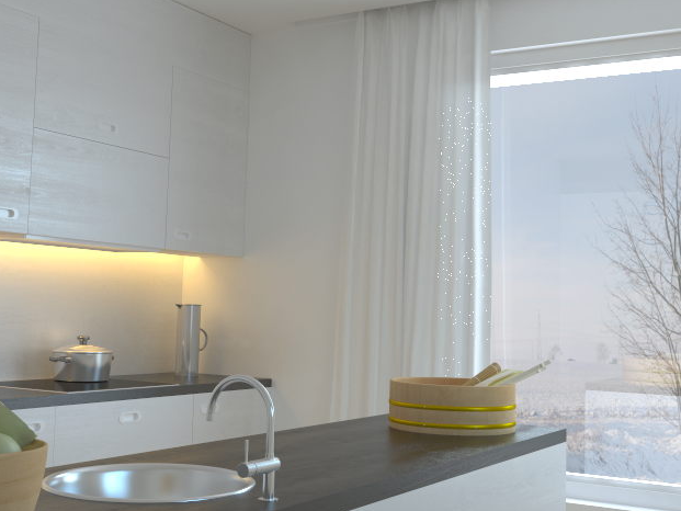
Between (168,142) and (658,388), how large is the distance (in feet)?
7.80

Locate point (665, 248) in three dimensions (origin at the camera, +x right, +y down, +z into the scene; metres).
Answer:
(1.32, -0.03, 3.97)

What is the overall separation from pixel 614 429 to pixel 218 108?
7.76ft

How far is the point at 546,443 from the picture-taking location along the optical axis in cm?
283

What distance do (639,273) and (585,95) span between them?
798 millimetres

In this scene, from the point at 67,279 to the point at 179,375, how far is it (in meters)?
0.76

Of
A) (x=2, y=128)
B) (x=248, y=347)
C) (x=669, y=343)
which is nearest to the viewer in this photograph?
(x=2, y=128)

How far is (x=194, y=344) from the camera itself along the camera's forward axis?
15.8ft

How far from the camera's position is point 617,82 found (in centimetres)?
411

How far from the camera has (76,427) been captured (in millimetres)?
3669

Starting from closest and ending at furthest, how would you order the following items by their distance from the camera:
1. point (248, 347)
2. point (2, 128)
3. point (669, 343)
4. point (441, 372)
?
point (2, 128) → point (669, 343) → point (441, 372) → point (248, 347)

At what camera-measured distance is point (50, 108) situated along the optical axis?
3.82 m

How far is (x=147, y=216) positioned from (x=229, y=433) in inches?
42.2

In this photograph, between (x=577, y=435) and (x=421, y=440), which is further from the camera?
(x=577, y=435)

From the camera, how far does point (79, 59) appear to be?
396cm

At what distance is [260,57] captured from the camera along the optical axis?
16.3ft

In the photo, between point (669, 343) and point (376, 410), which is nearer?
point (669, 343)

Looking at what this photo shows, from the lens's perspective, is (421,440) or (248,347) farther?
(248,347)

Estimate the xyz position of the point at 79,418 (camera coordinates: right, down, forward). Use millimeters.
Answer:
(-990, 617, 3685)

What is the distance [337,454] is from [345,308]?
7.29ft

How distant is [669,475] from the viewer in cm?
390

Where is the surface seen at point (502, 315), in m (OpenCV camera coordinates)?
(0.72, 0.26, 4.30)

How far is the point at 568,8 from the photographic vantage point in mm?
4140
